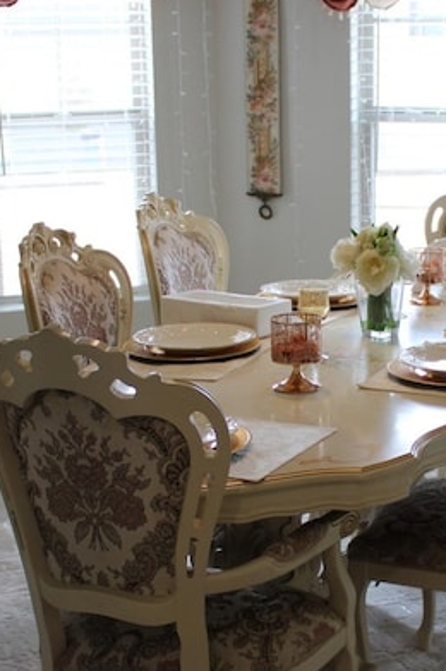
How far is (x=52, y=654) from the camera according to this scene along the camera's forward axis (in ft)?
9.25

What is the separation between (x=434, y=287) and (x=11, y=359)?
78.4 inches

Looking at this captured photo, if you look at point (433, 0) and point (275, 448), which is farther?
point (433, 0)

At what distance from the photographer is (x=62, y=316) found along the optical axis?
4.23 metres

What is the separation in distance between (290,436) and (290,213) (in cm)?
342

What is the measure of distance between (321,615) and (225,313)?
1363mm

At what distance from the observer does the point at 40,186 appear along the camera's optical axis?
6171mm

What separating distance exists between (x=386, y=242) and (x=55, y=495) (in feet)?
4.15

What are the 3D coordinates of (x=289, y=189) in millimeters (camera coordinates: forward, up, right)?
(6243, 620, 285)

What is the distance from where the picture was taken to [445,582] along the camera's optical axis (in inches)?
125

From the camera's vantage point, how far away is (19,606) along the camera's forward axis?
4212 millimetres

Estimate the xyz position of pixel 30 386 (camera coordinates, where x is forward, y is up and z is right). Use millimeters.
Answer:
(2590, -93, -342)

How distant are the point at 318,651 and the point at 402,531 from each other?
0.53 m

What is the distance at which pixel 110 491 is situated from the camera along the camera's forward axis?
2.59m

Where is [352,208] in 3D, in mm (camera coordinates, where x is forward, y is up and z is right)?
(6142, 534, 550)

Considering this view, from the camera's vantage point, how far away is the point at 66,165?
6200 mm

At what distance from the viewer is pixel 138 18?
20.4 ft

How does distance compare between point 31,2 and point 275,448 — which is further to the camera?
point 31,2

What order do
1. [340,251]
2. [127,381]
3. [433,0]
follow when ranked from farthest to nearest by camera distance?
[433,0] → [340,251] → [127,381]

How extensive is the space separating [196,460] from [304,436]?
487 millimetres

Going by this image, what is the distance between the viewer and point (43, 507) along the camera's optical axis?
2705 millimetres

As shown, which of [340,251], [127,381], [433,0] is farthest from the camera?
[433,0]
